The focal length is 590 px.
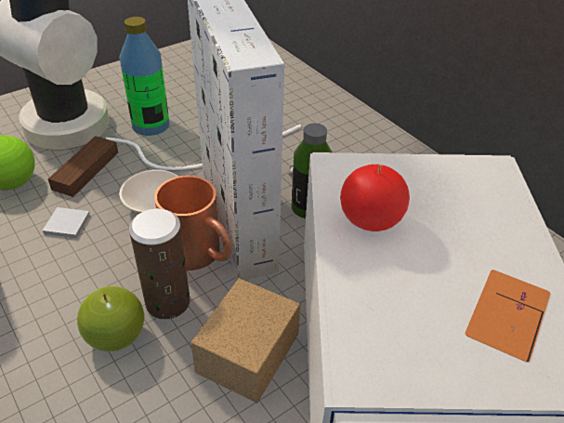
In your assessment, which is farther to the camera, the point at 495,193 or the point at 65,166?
the point at 65,166

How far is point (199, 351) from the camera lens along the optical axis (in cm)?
60.0

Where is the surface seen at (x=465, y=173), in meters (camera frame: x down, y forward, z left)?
(-0.042, 0.657, -0.204)

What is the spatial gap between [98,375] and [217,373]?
0.438 ft

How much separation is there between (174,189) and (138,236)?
0.486 feet

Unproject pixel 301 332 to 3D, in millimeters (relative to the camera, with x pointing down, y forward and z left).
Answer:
(139, 678, -23)

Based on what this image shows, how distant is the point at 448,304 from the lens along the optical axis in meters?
0.52

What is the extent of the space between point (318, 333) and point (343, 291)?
4.4cm

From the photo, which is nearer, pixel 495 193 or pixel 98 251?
pixel 495 193

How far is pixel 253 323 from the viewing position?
0.61m

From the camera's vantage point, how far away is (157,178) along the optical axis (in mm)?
849

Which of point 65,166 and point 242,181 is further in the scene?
point 65,166

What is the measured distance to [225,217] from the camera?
2.383ft

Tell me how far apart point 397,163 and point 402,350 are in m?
0.25

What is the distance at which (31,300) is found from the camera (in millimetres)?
702

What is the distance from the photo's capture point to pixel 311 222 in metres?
0.63

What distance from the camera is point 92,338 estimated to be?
616mm
